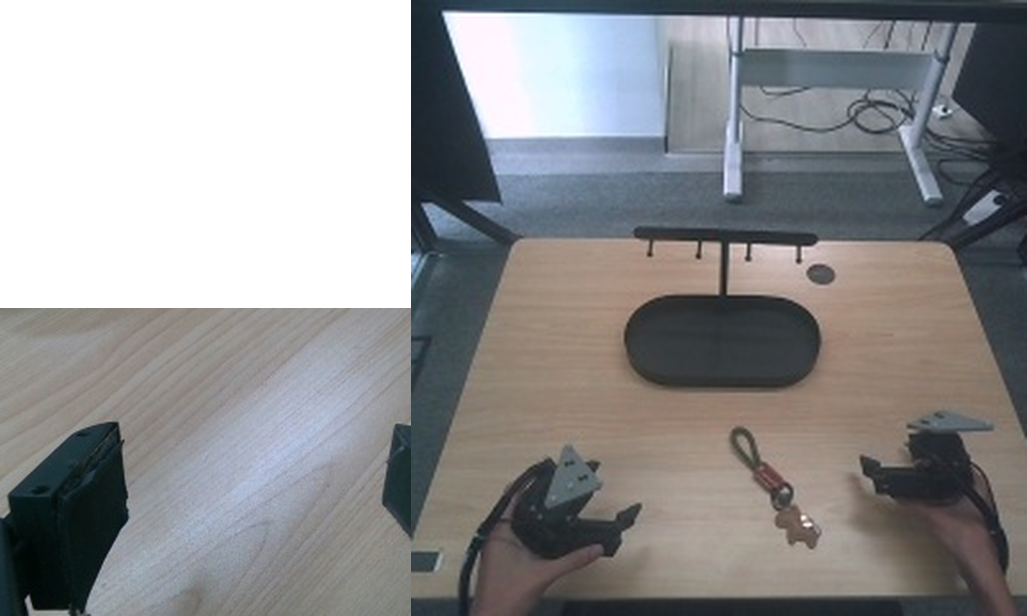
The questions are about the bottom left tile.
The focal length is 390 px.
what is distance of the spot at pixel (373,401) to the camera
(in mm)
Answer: Approx. 185 mm
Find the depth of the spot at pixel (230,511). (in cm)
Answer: Approx. 16.6 cm
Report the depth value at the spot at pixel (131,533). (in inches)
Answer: Approx. 6.5 in
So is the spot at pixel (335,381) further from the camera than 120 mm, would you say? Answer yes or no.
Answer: Yes
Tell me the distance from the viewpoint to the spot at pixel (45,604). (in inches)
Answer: Approx. 3.2 in
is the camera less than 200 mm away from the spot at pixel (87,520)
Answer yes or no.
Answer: Yes
